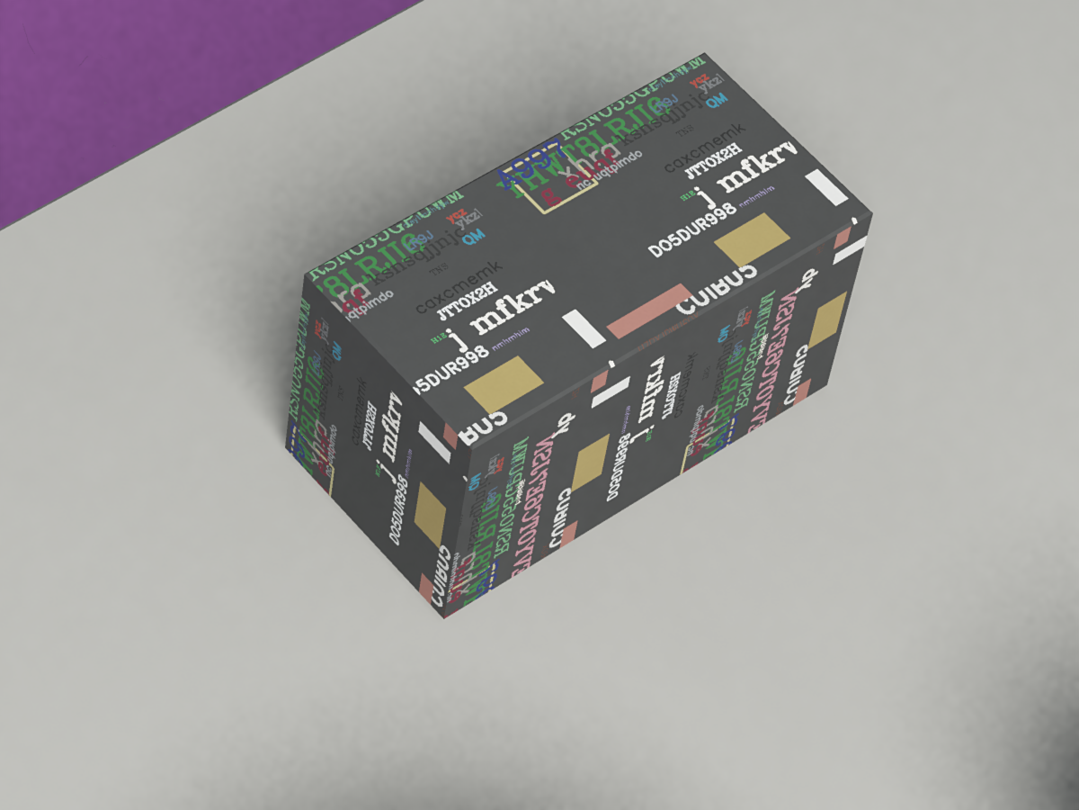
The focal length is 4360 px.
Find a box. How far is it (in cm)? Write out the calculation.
Location: (572, 331)
Opposite edges: (316, 481), (827, 169)
Apparent size = sqrt((827 - 316)^2 + (481 - 169)^2) = 599 px
Physical size: about 14.9 cm
Depth = focal length * physical size / apparent size = 4360 * 14.9 / 599 = 108.5 cm
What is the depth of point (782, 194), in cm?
107.7
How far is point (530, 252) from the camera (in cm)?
105.6
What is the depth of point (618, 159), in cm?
107.8
